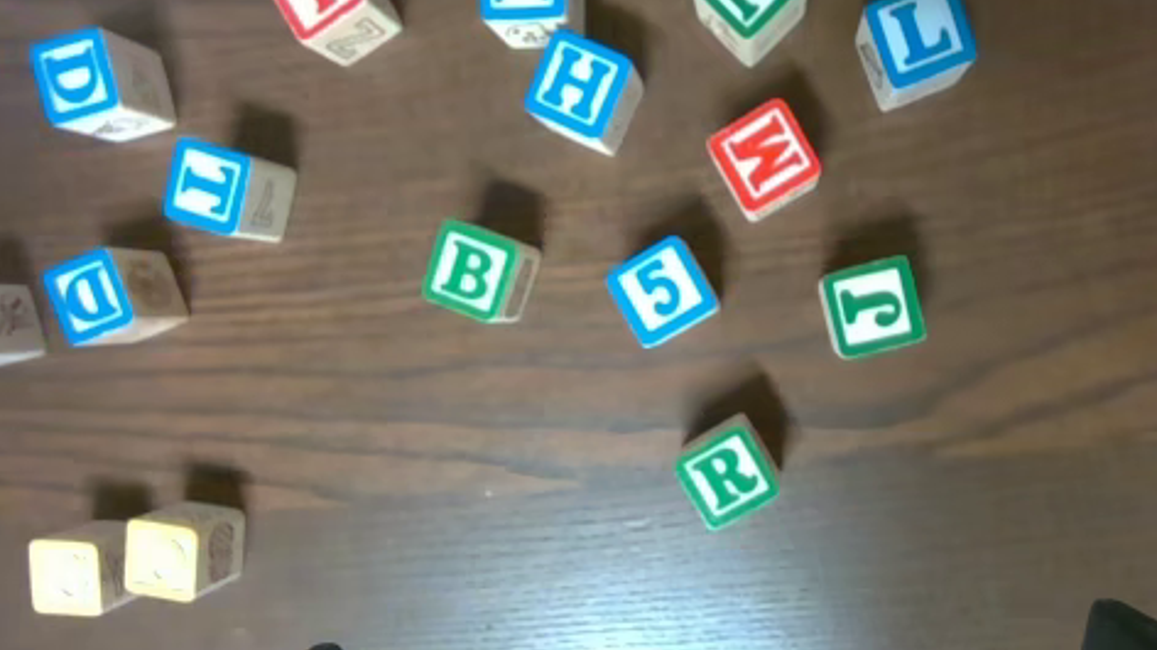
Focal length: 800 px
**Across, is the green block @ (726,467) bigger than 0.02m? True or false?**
True

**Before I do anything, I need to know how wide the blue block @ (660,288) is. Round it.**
Around 0.03m

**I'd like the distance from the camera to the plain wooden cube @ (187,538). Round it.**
Around 0.31m

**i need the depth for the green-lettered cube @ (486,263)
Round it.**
Around 0.29m

